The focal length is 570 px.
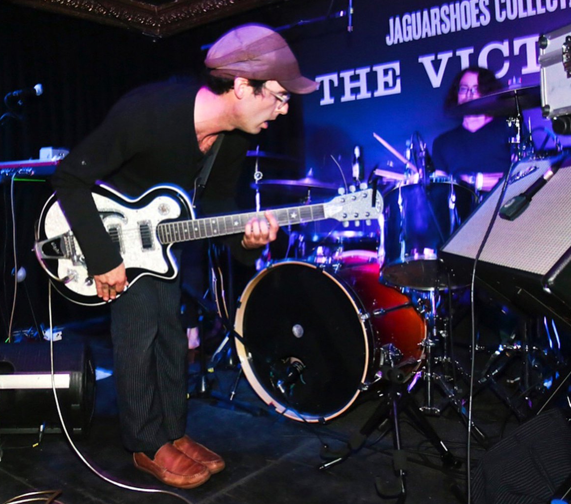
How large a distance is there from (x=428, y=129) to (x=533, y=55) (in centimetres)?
96

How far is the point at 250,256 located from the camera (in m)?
2.57

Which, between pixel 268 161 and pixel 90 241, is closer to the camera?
pixel 90 241

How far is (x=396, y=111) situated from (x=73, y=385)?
3545 millimetres

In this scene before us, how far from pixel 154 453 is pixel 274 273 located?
3.73ft

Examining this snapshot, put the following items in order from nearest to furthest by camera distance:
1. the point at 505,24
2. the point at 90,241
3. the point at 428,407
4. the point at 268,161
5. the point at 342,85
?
the point at 90,241, the point at 428,407, the point at 268,161, the point at 505,24, the point at 342,85

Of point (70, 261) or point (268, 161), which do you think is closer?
point (70, 261)

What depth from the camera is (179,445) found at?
8.47ft

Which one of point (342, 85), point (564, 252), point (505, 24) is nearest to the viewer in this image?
point (564, 252)

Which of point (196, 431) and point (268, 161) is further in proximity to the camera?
point (268, 161)

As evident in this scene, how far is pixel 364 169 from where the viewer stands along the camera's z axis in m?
5.16

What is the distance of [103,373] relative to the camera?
420 centimetres

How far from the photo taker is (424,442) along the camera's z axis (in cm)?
278

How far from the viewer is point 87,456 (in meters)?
2.71

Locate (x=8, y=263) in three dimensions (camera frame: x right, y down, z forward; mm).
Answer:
(-2566, 110, 5291)

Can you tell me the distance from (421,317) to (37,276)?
13.2 feet

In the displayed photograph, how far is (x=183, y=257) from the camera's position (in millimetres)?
4142

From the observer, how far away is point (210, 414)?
10.7ft

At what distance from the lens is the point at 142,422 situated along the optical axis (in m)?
2.41

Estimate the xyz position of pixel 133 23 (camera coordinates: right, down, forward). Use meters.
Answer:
(-1.66, -2.48, 6.19)

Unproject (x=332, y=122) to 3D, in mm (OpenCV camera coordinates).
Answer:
(445, -1233, 5432)

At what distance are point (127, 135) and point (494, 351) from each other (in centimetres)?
243

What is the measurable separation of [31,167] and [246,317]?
5.37 ft
